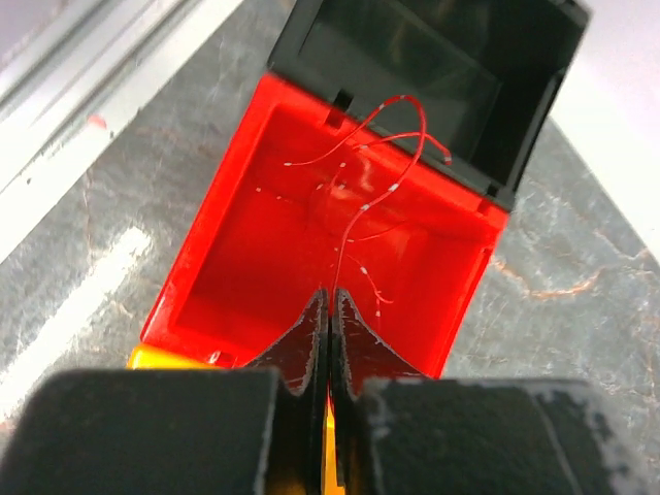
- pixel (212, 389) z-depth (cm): 3.3
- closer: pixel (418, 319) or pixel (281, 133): pixel (281, 133)
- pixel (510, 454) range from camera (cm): 3.0
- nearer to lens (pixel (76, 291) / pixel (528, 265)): pixel (76, 291)
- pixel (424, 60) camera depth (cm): 26.9
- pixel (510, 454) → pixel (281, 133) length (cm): 18.6
